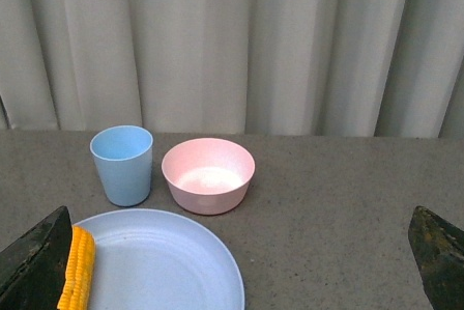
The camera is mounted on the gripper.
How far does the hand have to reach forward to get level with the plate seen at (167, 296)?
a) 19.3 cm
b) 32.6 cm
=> a)
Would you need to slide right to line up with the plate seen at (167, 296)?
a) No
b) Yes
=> a)
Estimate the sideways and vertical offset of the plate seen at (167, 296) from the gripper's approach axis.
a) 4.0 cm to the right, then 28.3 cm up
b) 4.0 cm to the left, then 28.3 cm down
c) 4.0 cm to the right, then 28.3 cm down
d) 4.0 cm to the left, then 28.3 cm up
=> b)
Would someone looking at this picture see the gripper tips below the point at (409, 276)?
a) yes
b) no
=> b)
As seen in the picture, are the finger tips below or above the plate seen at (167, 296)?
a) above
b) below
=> a)
